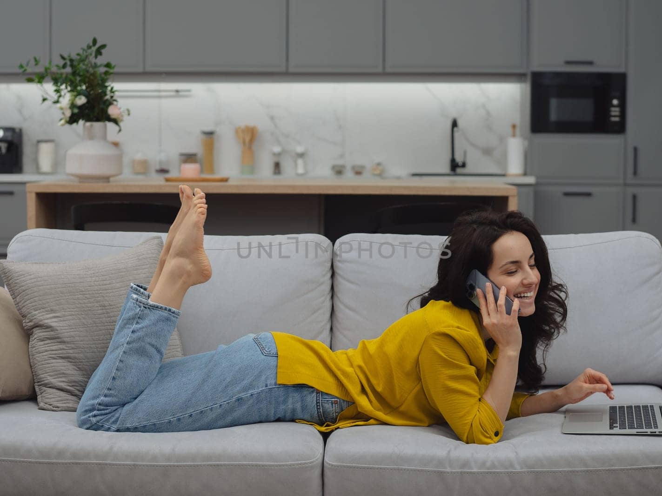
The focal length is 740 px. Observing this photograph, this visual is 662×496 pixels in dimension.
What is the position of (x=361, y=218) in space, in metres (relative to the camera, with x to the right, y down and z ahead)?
(0.17, -0.17, 4.18)

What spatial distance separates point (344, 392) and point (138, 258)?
27.9 inches

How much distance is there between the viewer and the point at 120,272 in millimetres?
2011

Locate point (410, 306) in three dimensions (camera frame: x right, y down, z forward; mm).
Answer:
(223, 164, 2093)

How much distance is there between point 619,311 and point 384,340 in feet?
2.46

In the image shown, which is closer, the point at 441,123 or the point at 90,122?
the point at 90,122

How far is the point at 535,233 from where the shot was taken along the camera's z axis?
1.75 m

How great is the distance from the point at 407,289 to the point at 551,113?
307 cm

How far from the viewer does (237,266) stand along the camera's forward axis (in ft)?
7.17

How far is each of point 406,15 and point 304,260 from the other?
3.13 meters

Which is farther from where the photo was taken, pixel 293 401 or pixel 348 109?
pixel 348 109

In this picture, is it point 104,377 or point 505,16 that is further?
point 505,16

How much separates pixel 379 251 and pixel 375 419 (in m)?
0.55

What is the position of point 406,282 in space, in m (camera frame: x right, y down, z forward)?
(0.22, 0.10, 2.12)

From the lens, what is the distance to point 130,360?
173 centimetres

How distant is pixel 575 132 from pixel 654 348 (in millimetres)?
2935

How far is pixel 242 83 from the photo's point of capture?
17.3ft

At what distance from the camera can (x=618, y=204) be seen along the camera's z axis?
15.6 feet

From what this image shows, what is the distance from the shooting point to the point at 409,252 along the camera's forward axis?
2.16 metres

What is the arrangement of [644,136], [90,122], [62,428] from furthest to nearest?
[644,136] → [90,122] → [62,428]

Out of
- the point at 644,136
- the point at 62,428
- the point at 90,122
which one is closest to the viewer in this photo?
the point at 62,428

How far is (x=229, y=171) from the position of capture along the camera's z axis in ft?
17.6

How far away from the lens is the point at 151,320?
1741mm
